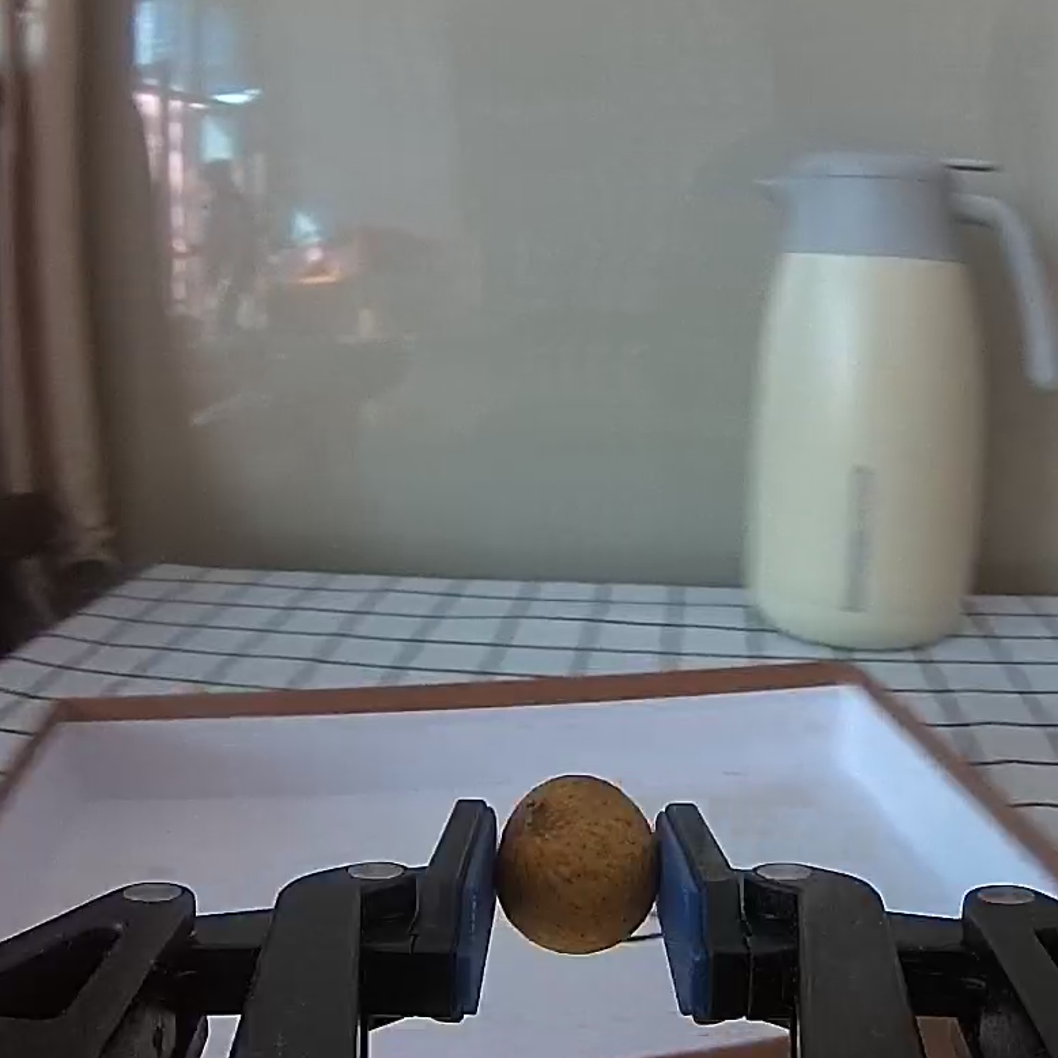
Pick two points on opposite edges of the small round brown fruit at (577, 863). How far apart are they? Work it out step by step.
True size ≈ 2.3 cm
Edge pixels: (577, 775), (577, 955)
Apparent size = 955 - 775 = 180 px
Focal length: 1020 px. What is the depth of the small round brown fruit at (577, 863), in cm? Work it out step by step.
Depth = focal length * true size / apparent size = 1020 * 2.3 / 180 = 13.0 cm
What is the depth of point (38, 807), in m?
0.332
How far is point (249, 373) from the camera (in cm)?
70.5
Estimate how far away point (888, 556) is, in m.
0.531
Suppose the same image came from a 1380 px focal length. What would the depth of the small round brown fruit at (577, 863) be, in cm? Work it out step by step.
Depth = focal length * true size / apparent size = 1380 * 2.3 / 180 = 17.6 cm
